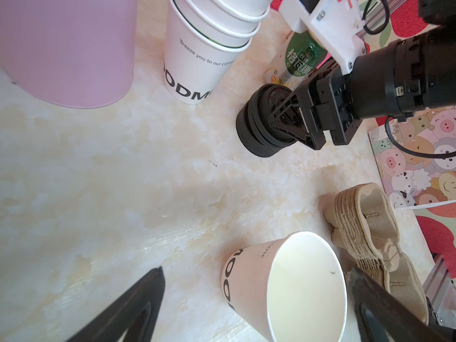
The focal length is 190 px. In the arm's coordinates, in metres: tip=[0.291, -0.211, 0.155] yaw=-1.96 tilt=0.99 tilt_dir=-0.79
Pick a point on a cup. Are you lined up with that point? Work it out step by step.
Cup: at (302, 314)
Going straight down, the gripper lands at: (184, 267)
Error right in the picture ≈ 0.102 m
Error up in the picture ≈ -0.039 m
Picture right, in the arm's axes = (cos(yaw), sin(yaw)) = (cos(-1.96), sin(-1.96)) = (-0.379, -0.925)
Picture up, in the arm's axes = (-sin(yaw), cos(yaw)) = (0.925, -0.379)
Move = error right × picture right + error up × picture up = 0.102 × (-0.379, -0.925) + (-0.039) × (0.925, -0.379) = (-0.075, -0.080) m
Goal = tip + move = (0.291, -0.211) + (-0.075, -0.080) = (0.216, -0.291) m
Length of the move = √((-0.075)² + (-0.080)²) = 0.110 m
Lined up (within 0.02 m)? 0.110 ≥ 0.02, so no
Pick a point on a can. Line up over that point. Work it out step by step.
Can: at (302, 52)
Going straight down, the gripper lands at: (184, 267)
Error right in the picture ≈ 0.116 m
Error up in the picture ≈ 0.282 m
Picture right, in the arm's axes = (cos(yaw), sin(yaw)) = (cos(-1.96), sin(-1.96)) = (-0.379, -0.925)
Picture up, in the arm's axes = (-sin(yaw), cos(yaw)) = (0.925, -0.379)
Move = error right × picture right + error up × picture up = 0.116 × (-0.379, -0.925) + 0.282 × (0.925, -0.379) = (0.217, -0.214) m
Goal = tip + move = (0.291, -0.211) + (0.217, -0.214) = (0.508, -0.425) m
Length of the move = √(0.217² + (-0.214)²) = 0.305 m
Lined up to begin with (within 0.02 m)? 0.305 ≥ 0.02, so no
